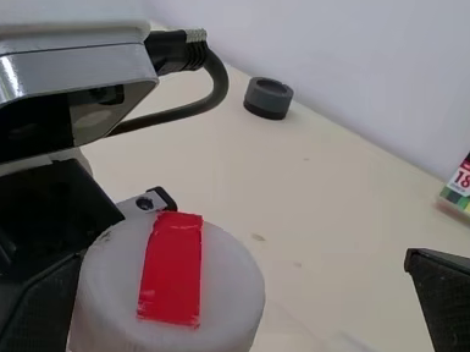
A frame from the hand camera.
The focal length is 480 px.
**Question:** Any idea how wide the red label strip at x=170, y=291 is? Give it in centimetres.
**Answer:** 1.2

